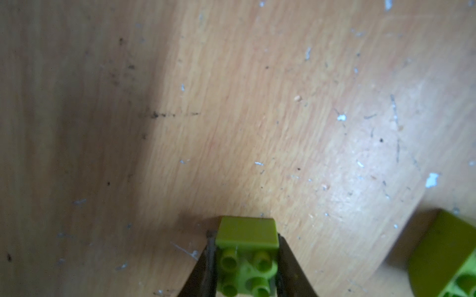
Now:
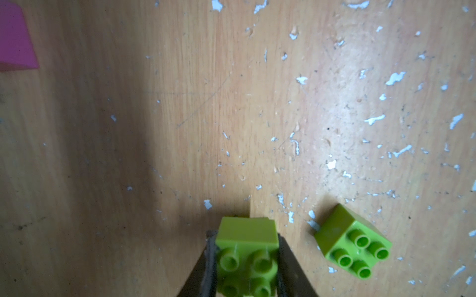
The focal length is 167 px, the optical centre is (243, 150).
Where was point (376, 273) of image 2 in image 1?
out of view
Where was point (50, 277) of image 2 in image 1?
[172, 194]
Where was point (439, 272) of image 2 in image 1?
out of view
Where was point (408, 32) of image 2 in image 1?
out of view
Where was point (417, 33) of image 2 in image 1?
out of view
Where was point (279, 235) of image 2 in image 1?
on the gripper
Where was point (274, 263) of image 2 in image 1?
on the gripper
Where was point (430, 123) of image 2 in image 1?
out of view
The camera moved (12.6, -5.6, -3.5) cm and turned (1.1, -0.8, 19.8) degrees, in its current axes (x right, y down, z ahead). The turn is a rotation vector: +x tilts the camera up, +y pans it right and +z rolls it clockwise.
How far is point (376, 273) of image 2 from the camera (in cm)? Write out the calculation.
Same point in image 1: out of view, so can't triangulate
Depth by eye ~ 13.3 cm
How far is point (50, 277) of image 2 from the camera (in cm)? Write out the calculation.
Same point in image 1: (172, 194)
Lens distortion: small, but non-square pixels can throw off triangulation
Depth by eye ~ 13.4 cm
